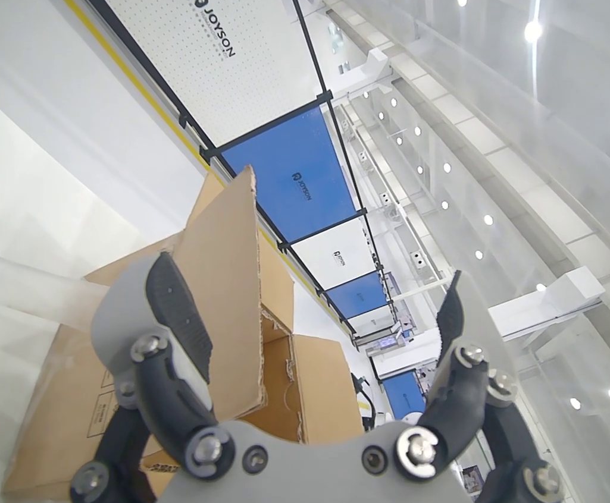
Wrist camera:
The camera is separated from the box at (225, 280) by 0.22 metres.
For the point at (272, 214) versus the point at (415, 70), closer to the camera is the point at (272, 214).
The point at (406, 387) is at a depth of 6.42 metres.
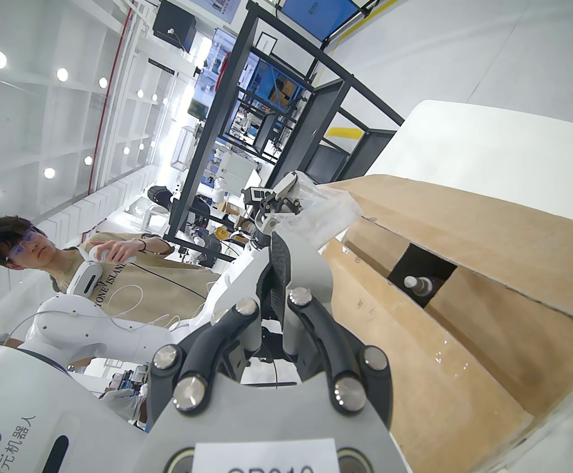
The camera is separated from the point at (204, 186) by 1.61 metres.
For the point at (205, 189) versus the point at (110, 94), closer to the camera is the point at (205, 189).
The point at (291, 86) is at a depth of 2.99 metres.
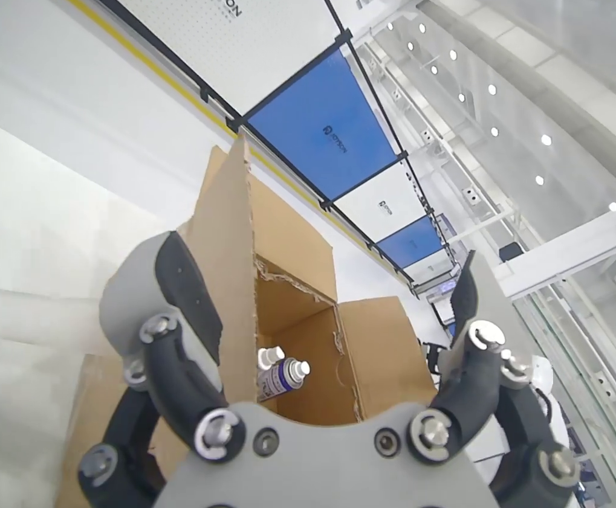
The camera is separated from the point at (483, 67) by 7.13 metres.
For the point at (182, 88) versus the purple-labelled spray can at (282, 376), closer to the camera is the purple-labelled spray can at (282, 376).
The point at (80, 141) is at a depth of 1.15 metres.
